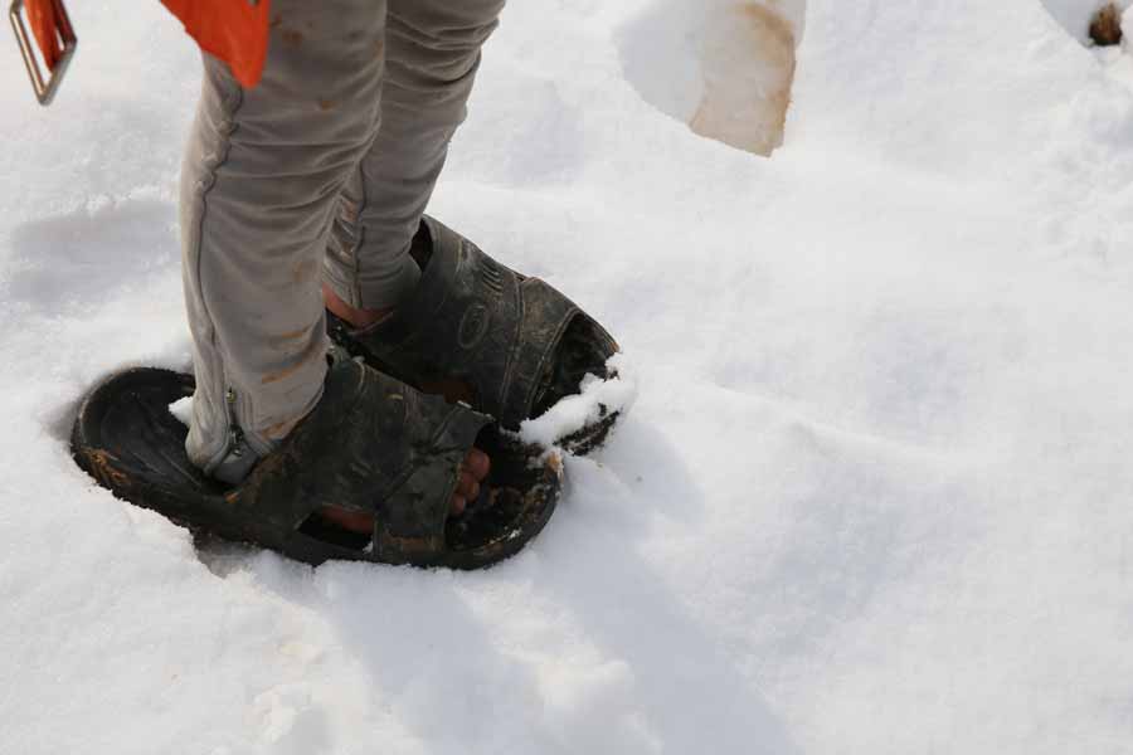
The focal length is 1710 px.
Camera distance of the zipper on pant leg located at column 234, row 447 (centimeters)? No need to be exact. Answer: 83 cm
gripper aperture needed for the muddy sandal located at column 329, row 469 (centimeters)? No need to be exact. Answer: 10 cm
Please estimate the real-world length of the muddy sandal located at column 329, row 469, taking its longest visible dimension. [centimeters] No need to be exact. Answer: 24 cm
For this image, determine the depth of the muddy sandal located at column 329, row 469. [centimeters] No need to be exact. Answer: 85 cm
